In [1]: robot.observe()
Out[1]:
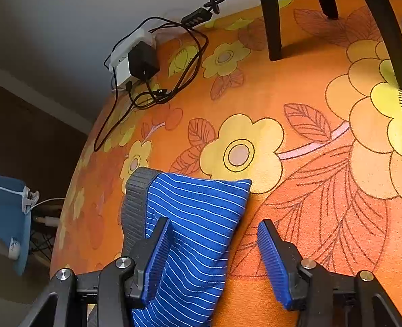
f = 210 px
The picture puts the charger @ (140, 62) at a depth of 31.2 cm.
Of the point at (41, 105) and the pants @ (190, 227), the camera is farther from the point at (41, 105).
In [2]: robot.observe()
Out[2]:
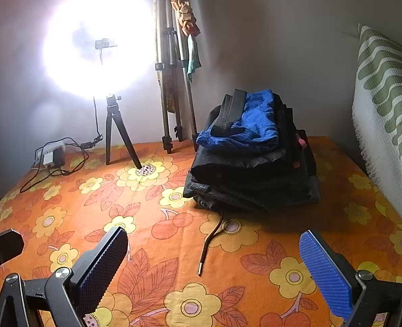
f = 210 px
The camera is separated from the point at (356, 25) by 41.1 cm.
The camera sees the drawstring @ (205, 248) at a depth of 30.3 cm.
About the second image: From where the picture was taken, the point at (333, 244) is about 26.8 cm away.
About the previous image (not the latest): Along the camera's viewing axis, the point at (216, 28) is 26.6 cm out.
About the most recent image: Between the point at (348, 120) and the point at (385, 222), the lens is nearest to the point at (385, 222).
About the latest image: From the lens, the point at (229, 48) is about 52.1 cm away.
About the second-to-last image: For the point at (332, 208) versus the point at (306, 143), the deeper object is the point at (306, 143).
